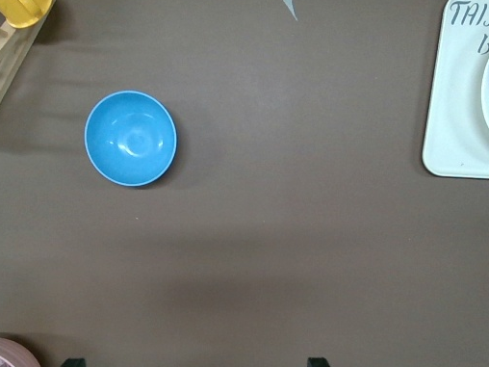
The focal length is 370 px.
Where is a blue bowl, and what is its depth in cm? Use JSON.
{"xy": [129, 136], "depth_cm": 57.0}
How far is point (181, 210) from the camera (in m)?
0.602
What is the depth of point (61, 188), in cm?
60.4
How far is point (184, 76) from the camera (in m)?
0.563
